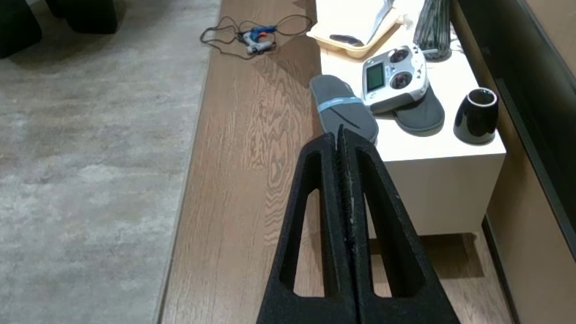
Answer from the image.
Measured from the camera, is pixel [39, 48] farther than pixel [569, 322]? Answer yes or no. Yes.
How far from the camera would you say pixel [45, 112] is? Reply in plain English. I'd estimate 6.1ft.
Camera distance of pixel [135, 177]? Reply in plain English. Its depth is about 5.2ft.
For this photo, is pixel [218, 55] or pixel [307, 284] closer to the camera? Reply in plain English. It's pixel [307, 284].
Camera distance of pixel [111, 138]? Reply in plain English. Depth: 5.7ft.
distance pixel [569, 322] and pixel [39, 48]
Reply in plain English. Best guess: 7.5ft.
